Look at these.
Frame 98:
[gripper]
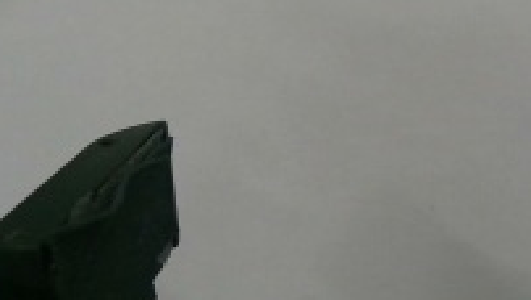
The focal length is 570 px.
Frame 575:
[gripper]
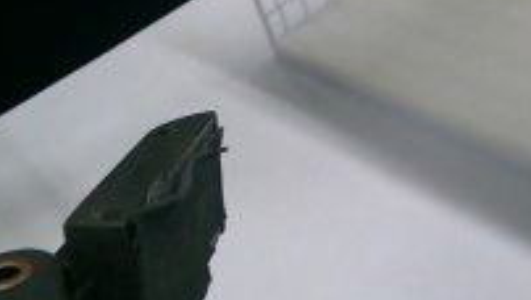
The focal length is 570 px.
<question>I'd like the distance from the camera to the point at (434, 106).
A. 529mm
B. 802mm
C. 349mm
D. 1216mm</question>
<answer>C</answer>
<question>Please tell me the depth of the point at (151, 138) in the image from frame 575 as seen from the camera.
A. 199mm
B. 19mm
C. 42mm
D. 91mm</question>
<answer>D</answer>
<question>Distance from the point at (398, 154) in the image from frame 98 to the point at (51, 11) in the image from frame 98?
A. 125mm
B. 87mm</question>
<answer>A</answer>
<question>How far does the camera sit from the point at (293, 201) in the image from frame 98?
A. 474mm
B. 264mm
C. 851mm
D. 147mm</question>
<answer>D</answer>
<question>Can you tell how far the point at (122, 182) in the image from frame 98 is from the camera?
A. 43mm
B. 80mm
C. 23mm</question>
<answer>B</answer>
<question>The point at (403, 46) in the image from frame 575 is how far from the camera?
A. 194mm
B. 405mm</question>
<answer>B</answer>
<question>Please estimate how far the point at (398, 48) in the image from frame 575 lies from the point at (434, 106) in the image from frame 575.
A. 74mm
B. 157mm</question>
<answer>A</answer>
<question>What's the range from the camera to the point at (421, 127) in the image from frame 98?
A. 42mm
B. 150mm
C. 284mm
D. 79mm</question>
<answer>B</answer>
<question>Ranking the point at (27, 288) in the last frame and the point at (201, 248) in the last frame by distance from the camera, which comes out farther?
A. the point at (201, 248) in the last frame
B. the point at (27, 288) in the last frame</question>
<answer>A</answer>
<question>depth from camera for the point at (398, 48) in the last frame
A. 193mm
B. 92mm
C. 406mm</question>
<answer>C</answer>
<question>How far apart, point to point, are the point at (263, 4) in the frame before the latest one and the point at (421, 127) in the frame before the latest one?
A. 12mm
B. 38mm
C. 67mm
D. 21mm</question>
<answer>C</answer>
